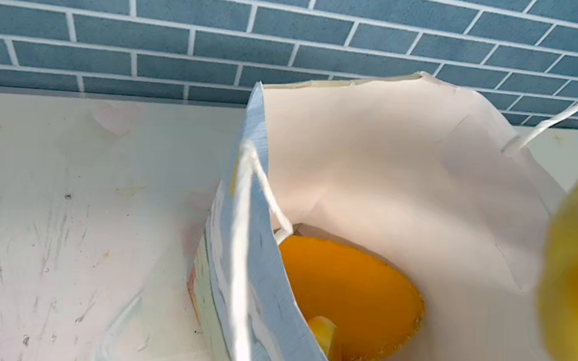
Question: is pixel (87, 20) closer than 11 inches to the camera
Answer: No

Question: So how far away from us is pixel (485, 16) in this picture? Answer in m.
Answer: It's 0.524 metres away.

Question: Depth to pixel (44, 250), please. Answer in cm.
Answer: The depth is 40.0 centimetres.

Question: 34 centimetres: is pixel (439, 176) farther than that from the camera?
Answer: No

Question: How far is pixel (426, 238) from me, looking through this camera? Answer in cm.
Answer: 27.5 centimetres from the camera.

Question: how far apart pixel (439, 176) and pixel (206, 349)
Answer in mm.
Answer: It comes to 267 millimetres.

